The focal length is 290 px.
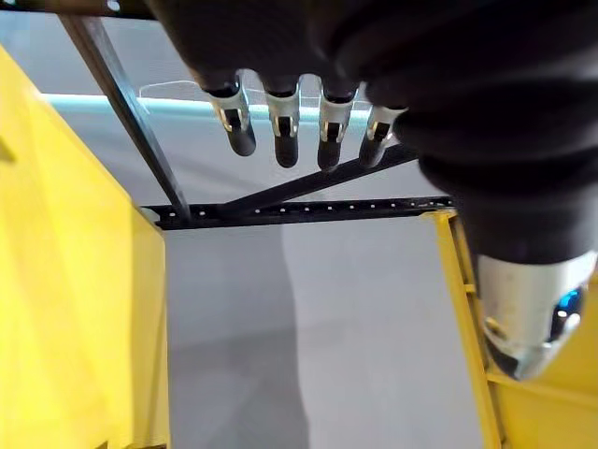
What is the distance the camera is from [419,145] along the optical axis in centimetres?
6.8

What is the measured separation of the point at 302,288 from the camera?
676mm

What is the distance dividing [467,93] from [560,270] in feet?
0.157

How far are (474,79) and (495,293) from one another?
0.190 ft

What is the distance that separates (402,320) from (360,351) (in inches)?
5.19

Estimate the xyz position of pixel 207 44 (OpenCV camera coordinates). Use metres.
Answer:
(-0.024, -0.049, 0.073)

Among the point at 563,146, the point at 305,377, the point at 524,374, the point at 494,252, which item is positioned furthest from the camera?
the point at 305,377

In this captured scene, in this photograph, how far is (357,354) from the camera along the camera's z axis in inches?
26.62

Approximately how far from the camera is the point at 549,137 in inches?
1.95

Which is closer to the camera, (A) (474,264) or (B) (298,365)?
(A) (474,264)

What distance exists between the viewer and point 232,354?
0.618 meters

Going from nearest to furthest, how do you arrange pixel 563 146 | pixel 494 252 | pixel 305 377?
1. pixel 563 146
2. pixel 494 252
3. pixel 305 377

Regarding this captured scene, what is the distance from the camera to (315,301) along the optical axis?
677 millimetres

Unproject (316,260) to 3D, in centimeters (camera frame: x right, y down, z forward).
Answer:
(2.6, 4.6, 69.7)

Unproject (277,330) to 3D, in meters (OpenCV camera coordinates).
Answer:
(-0.063, 0.198, 0.648)

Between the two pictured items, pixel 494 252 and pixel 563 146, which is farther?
pixel 494 252

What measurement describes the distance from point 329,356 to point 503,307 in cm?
62.5

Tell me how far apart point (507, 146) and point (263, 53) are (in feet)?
0.193

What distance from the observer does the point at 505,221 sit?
65mm

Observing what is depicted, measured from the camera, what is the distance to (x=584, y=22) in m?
0.048

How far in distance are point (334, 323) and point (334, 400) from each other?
16.3 centimetres

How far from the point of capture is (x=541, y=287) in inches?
2.87
